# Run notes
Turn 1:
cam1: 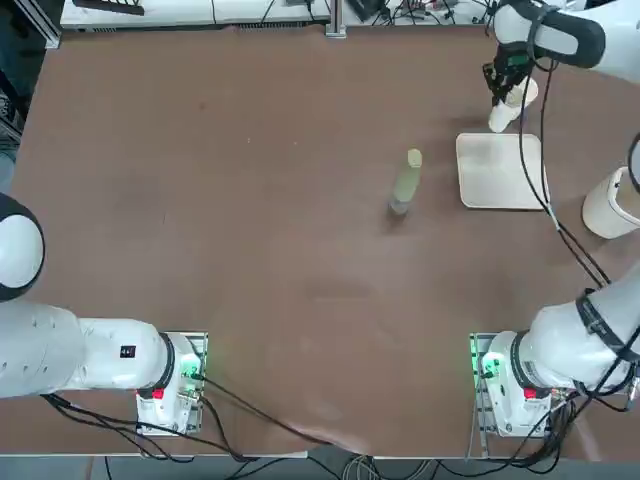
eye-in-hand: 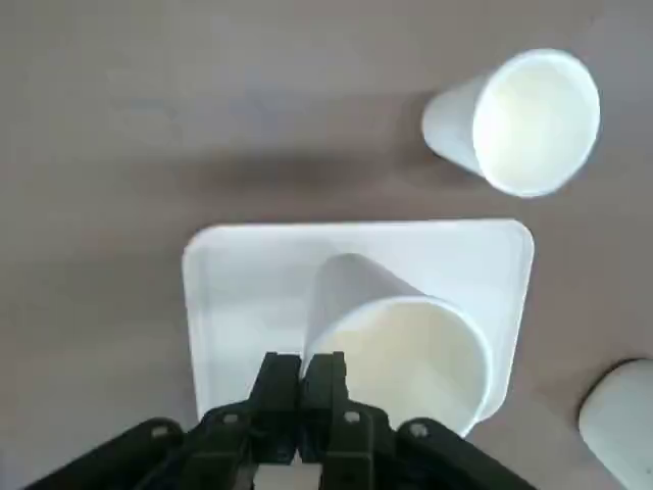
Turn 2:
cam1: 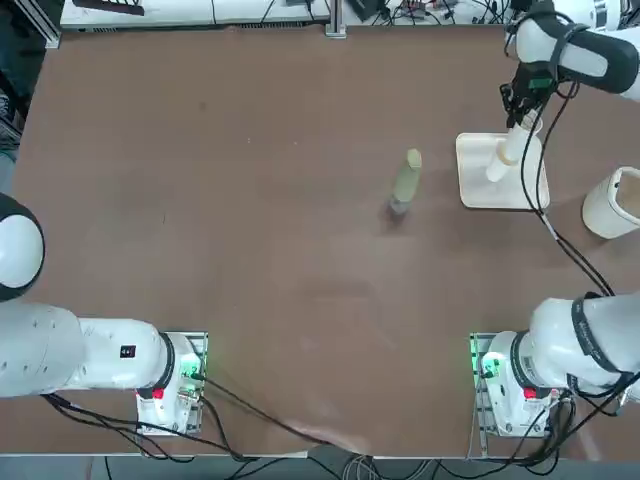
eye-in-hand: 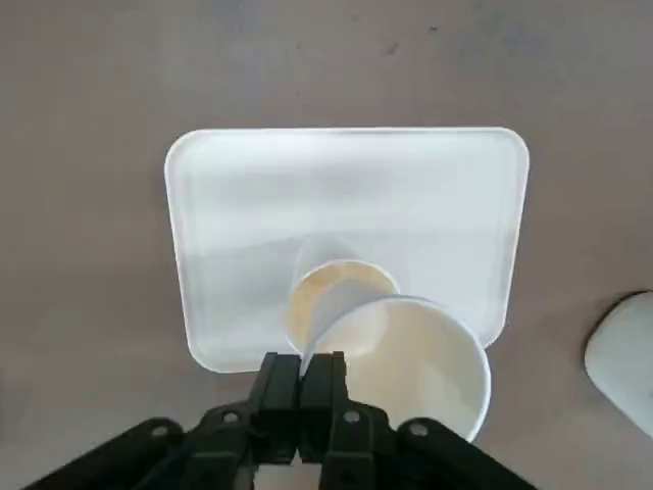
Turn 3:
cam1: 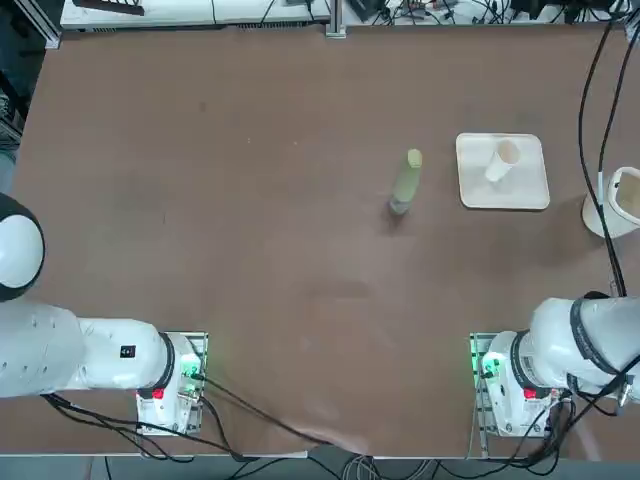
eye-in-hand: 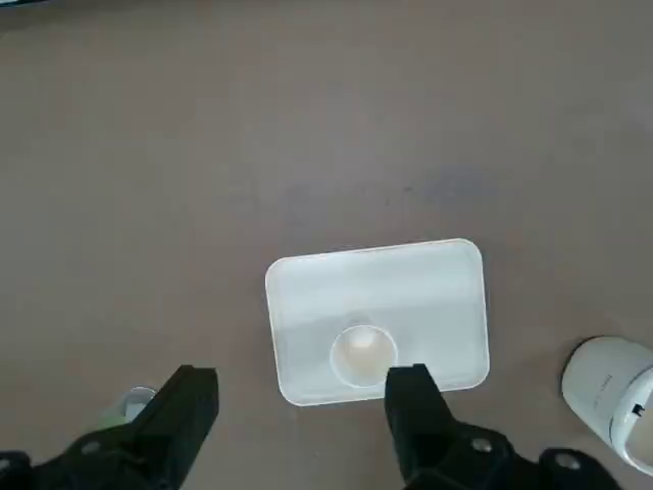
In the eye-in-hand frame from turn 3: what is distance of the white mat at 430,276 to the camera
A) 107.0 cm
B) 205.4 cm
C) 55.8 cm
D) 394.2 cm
C) 55.8 cm
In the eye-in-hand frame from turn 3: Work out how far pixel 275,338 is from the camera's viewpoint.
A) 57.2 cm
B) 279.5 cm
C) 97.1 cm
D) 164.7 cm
A) 57.2 cm
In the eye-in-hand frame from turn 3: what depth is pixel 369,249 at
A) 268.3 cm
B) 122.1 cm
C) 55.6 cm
C) 55.6 cm
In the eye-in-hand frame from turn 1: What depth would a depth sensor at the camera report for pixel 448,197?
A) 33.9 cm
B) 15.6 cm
A) 33.9 cm
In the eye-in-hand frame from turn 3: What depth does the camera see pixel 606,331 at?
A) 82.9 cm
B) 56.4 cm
B) 56.4 cm
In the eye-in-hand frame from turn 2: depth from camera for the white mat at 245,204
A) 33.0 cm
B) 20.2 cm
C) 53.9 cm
A) 33.0 cm
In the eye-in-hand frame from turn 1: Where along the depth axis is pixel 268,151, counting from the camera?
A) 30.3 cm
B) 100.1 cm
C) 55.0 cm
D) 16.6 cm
A) 30.3 cm
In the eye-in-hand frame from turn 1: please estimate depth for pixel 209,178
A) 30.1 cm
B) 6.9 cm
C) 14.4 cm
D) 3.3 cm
A) 30.1 cm
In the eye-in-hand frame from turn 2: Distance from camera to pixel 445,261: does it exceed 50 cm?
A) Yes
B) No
B) No
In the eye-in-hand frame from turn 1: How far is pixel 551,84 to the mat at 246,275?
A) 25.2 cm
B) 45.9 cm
A) 25.2 cm
